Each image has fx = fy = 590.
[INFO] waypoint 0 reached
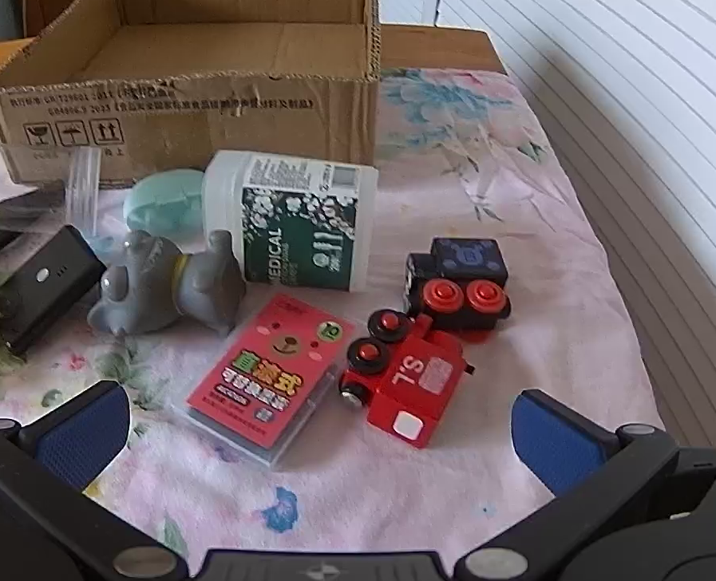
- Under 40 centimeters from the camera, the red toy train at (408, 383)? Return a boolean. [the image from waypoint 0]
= True
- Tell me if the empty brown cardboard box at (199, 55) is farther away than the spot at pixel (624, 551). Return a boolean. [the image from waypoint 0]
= True
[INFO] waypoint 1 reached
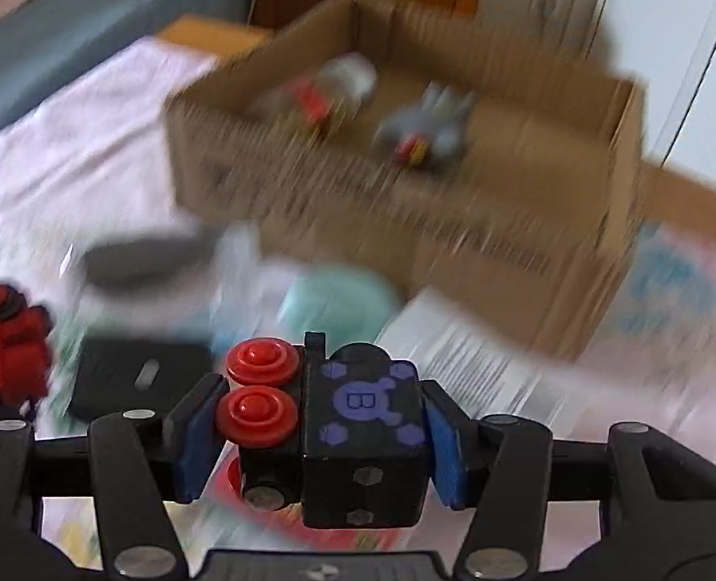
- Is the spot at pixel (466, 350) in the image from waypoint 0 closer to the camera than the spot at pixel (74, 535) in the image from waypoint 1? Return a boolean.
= False
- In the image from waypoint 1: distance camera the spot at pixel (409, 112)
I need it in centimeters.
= 35.3
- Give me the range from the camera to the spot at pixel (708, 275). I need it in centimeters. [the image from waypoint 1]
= 36.8
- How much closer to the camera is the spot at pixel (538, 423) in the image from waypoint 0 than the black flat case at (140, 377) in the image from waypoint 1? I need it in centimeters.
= 13.6
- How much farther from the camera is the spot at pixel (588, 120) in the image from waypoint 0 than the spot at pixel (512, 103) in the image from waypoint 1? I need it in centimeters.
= 8.7
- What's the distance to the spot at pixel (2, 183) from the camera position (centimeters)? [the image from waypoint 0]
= 36.2
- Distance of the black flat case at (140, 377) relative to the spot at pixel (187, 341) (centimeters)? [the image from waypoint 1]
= 3.1
